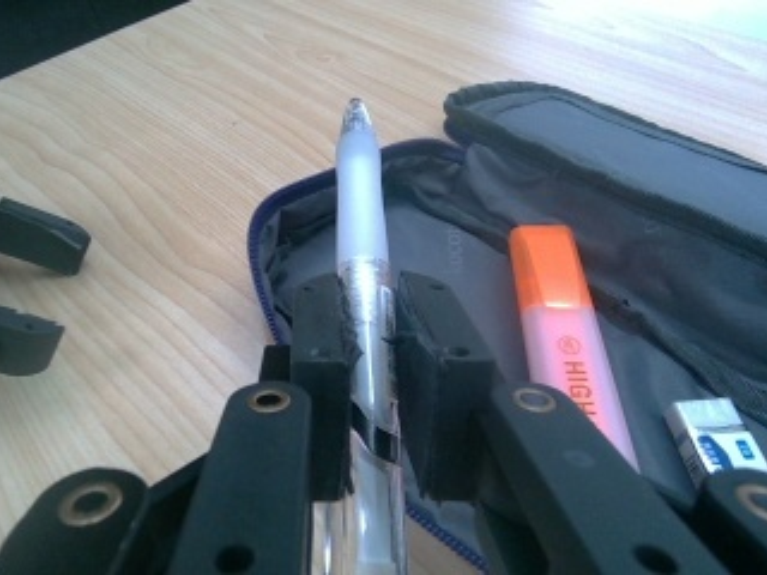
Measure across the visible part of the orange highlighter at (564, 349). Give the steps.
Real size: about 2.5 cm
Edge pixels: (527, 360), (601, 339)
Apparent size = sqrt((601 - 527)^2 + (360 - 339)^2) = 77 px
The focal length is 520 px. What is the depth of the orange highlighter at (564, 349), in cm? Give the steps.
Distance from the camera = focal length * real size / apparent size = 520 * 2.5 / 77 = 16.9 cm
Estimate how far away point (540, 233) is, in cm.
20.3
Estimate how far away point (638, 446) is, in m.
0.168
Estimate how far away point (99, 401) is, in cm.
20.1
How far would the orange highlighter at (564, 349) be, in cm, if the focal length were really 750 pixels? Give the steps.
Distance from the camera = focal length * real size / apparent size = 750 * 2.5 / 77 = 24.4 cm
